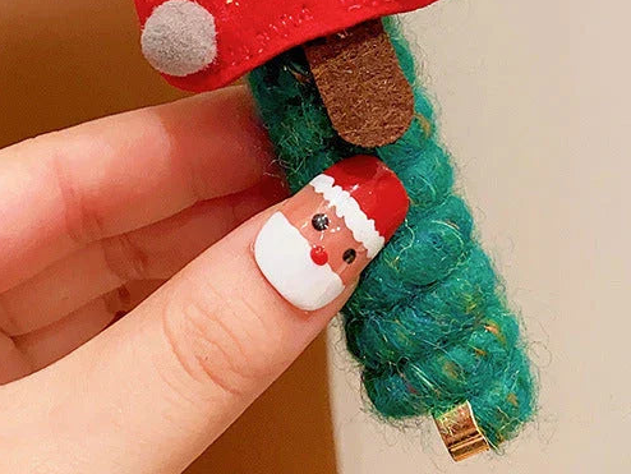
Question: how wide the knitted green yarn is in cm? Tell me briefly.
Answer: 1.7 centimetres, roughly.

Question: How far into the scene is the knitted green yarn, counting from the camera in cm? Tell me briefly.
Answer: 17.0 centimetres.

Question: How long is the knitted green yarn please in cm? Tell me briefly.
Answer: Roughly 5.1 centimetres at its longest.

